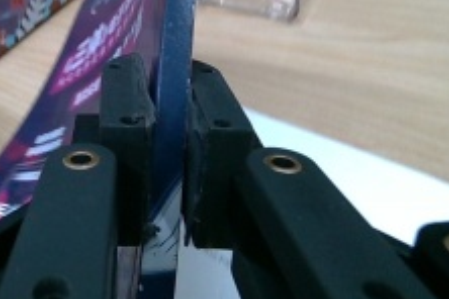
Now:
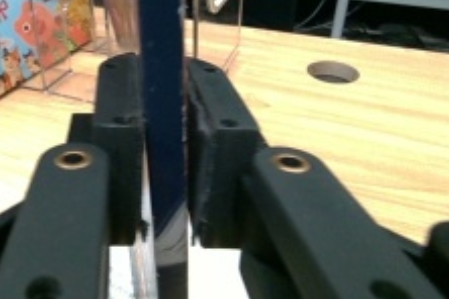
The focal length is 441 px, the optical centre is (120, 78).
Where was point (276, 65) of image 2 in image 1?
out of view
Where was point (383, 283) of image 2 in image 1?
on the gripper
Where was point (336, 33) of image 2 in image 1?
out of view
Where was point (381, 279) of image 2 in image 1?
on the gripper
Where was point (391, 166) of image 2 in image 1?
out of view
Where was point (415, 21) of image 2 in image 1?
out of view
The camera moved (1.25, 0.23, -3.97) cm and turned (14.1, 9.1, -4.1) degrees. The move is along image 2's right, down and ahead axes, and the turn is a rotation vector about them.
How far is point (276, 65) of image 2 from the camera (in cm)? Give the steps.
Same point in image 1: out of view, so can't triangulate
Depth ≈ 47.3 cm
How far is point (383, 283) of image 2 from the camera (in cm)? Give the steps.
Same point in image 1: it moves with the camera, so can't triangulate
Depth ≈ 4.7 cm
